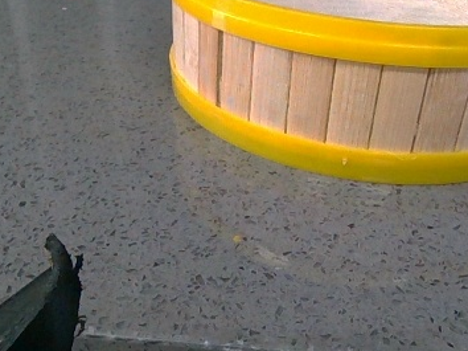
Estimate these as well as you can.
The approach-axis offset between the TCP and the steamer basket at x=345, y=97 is 11.7 cm.
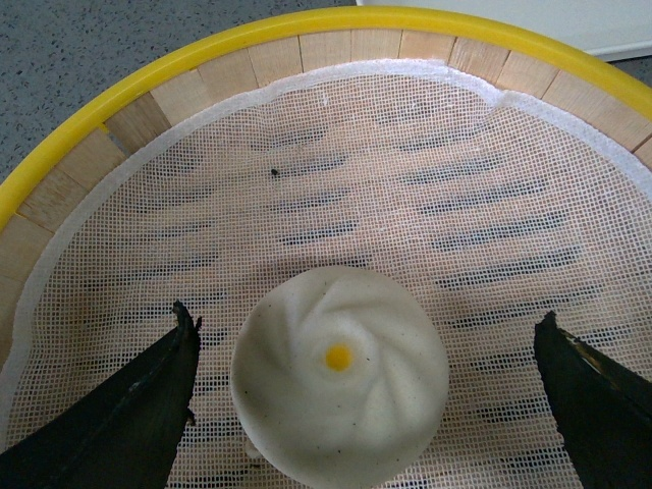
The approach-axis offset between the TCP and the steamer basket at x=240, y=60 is 7.2 cm.
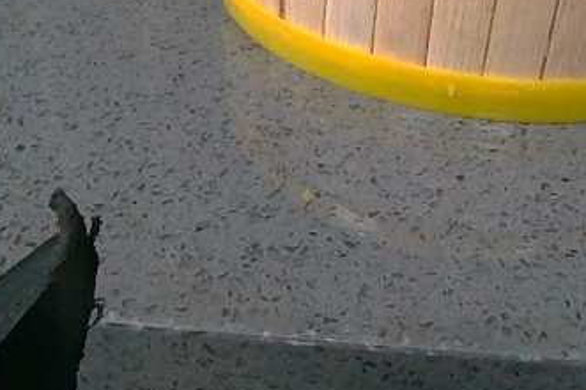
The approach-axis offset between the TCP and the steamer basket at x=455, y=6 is 11.7 cm.
